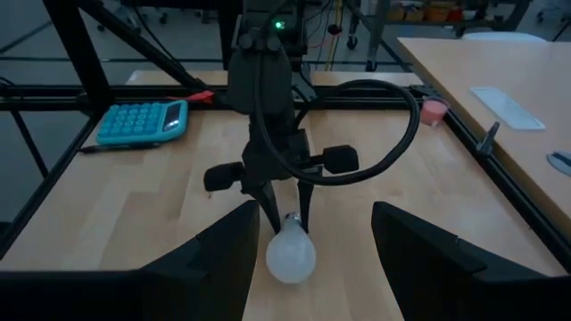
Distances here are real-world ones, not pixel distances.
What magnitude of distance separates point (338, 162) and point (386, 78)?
50.0cm

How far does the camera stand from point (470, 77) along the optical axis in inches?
31.44

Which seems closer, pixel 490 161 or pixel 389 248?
pixel 389 248

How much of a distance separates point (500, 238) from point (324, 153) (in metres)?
0.295

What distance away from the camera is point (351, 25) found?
8.863ft

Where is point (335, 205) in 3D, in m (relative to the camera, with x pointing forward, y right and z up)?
(0.444, 0.074, -0.065)

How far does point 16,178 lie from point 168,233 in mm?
1445

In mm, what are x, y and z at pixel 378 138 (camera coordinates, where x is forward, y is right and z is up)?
(573, 180, 47)

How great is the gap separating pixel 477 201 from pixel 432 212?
0.088 metres

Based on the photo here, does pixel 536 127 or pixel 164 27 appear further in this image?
pixel 164 27

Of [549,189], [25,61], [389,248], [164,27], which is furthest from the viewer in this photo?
[164,27]

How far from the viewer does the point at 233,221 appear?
88 mm

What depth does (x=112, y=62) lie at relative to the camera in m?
2.447

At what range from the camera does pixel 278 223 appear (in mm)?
377

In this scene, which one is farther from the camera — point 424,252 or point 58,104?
point 58,104

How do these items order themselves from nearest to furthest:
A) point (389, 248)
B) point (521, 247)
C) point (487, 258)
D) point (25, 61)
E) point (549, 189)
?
point (487, 258), point (389, 248), point (521, 247), point (549, 189), point (25, 61)

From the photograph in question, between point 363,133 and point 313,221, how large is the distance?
0.245 m

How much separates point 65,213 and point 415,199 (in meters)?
0.521

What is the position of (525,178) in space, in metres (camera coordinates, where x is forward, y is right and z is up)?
(0.515, 0.425, -0.029)

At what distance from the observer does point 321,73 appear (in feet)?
2.453

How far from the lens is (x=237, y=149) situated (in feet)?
1.737

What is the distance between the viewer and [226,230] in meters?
0.081

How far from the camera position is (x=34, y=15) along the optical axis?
289.9cm
